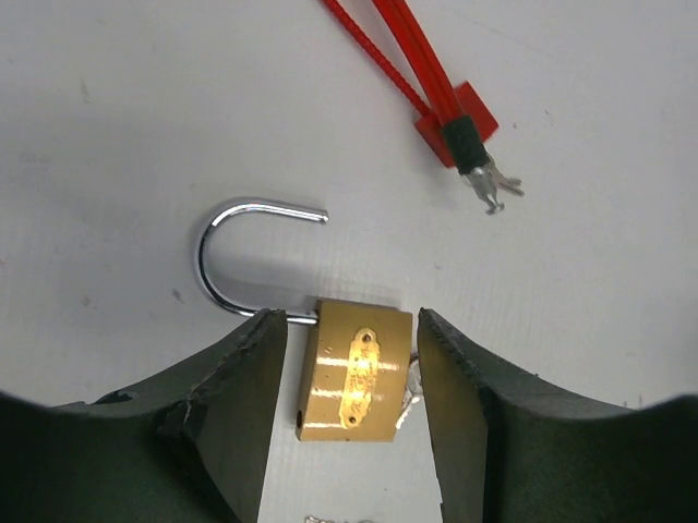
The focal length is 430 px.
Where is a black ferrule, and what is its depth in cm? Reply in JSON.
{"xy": [461, 136], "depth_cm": 20.2}
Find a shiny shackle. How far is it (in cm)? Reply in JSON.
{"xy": [229, 209], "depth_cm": 19.5}
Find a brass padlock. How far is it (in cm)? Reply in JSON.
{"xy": [360, 342], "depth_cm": 20.4}
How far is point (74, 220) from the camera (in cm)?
17.4
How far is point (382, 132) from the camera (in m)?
0.221
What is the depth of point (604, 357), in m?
0.289
